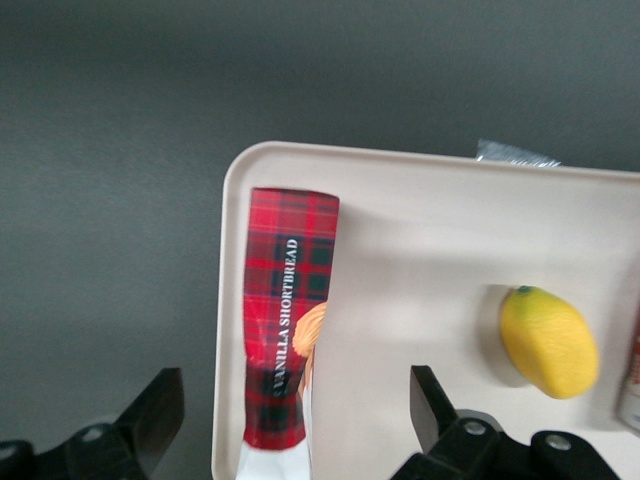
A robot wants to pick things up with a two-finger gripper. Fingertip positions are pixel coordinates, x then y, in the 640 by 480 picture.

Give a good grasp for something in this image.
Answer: [[493, 366], [585, 311]]

